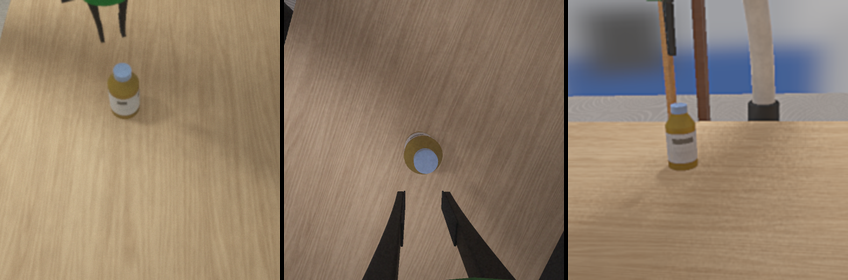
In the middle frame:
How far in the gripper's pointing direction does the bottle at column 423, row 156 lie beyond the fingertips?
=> 8.7 cm.
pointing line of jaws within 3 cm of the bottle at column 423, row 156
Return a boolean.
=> True
